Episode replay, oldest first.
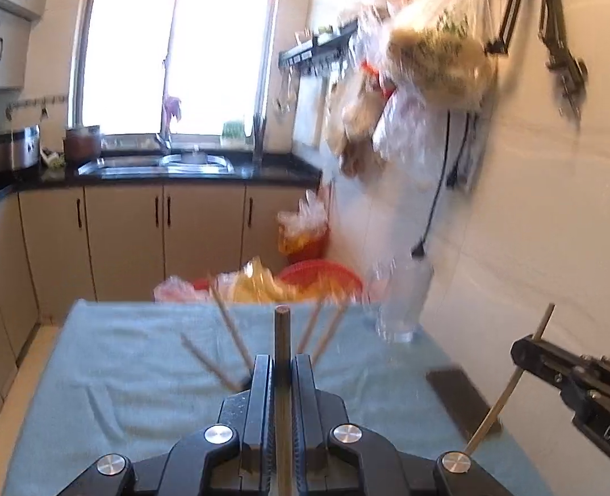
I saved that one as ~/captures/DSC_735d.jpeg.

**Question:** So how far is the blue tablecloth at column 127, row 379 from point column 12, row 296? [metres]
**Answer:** 1.245 metres

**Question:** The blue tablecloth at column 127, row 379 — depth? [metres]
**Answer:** 0.433 metres

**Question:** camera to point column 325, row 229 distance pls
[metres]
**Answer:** 1.457 metres

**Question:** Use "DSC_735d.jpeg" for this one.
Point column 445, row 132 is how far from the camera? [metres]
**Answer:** 0.757 metres

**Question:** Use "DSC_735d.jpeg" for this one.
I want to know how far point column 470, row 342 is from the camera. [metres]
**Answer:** 0.694 metres

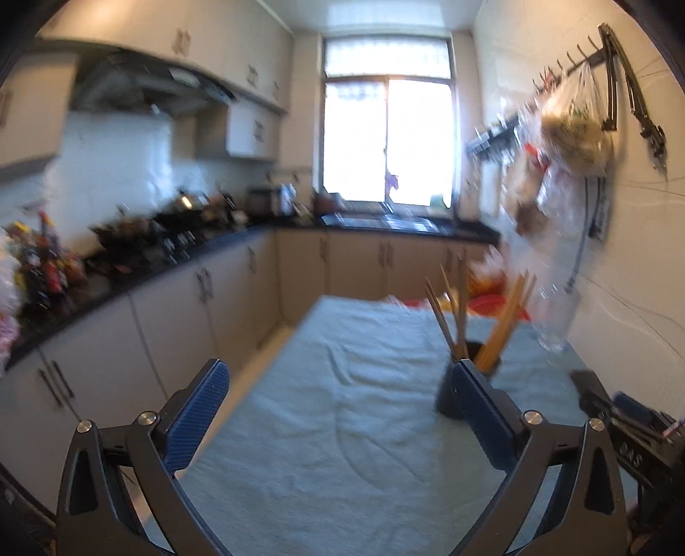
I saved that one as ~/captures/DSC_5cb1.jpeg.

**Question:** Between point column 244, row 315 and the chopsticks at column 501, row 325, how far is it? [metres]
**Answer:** 1.343 metres

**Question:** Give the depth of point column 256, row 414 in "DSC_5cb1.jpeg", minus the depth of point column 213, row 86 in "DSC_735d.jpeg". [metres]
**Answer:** -1.526 metres

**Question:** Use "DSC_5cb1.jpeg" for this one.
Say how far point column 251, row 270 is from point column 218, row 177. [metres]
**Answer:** 0.881 metres

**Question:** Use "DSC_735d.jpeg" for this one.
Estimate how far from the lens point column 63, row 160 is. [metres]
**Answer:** 1.522 metres

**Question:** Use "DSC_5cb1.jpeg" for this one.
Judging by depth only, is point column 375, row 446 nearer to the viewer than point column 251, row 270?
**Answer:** yes

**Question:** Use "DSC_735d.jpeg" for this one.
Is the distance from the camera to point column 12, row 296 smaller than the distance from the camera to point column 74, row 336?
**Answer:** no

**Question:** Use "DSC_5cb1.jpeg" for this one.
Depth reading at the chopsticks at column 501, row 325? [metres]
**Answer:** 0.336 metres

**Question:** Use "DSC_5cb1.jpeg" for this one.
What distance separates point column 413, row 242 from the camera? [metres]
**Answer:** 1.513 metres

